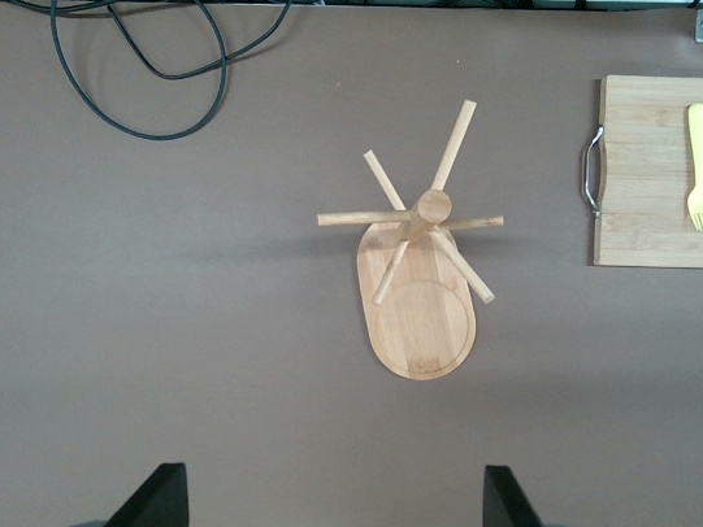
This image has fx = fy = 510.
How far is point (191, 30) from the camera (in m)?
0.637
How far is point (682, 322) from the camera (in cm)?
66.3
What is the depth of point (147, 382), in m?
0.657
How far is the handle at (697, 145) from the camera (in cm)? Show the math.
Actual span: about 10.0 cm
Opposite edges: (697, 103), (697, 183)
Apparent span = 183 - 103 = 80 px
Depth = focal length * actual span / apparent span = 510 * 10.0 / 80 = 63.8 cm
